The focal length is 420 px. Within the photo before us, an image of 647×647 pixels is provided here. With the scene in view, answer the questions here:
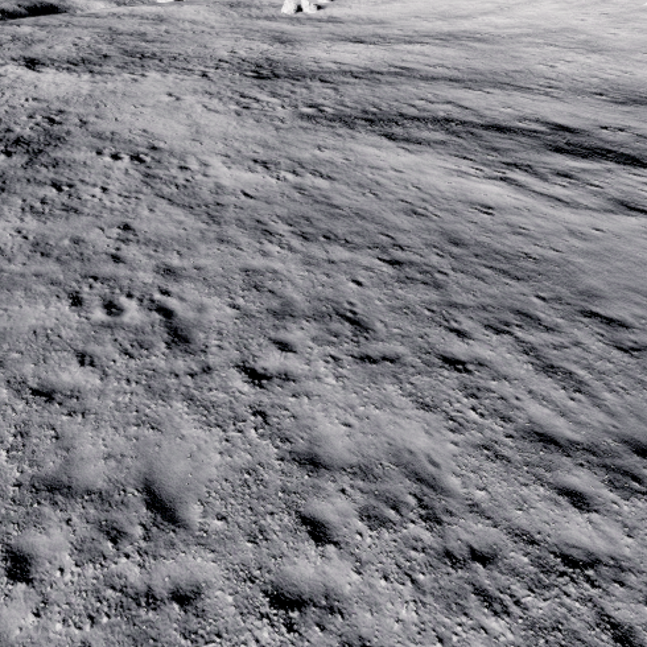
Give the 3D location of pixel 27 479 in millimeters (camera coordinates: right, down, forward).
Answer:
(-4669, 2464, 6118)

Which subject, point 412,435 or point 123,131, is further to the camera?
point 123,131

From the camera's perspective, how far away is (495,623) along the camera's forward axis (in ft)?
17.5

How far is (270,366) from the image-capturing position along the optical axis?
863 centimetres

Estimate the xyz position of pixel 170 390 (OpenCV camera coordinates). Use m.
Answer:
(-2.96, 1.30, 7.86)

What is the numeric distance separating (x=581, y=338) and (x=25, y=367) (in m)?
12.1

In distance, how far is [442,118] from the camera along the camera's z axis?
2653 centimetres

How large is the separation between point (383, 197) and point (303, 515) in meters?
12.8

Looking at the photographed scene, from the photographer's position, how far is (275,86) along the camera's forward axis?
3176 cm

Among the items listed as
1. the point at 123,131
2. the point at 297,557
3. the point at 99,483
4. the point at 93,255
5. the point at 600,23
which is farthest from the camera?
the point at 600,23

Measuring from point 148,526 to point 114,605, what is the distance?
3.45ft

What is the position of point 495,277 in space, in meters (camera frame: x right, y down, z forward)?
(4.66, -1.20, 12.16)

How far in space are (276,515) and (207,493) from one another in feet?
3.70

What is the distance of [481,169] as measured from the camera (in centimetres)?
1941

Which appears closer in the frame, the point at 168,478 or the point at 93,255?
the point at 168,478

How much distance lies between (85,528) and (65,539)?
0.27m

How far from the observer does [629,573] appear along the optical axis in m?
6.03

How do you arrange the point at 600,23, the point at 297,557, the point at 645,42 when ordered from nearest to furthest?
the point at 297,557, the point at 645,42, the point at 600,23

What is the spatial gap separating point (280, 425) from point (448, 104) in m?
28.7

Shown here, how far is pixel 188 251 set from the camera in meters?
12.1

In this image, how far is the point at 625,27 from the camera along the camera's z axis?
5582 centimetres

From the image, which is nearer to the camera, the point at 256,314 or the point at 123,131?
the point at 256,314

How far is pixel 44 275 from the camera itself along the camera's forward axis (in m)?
10.6
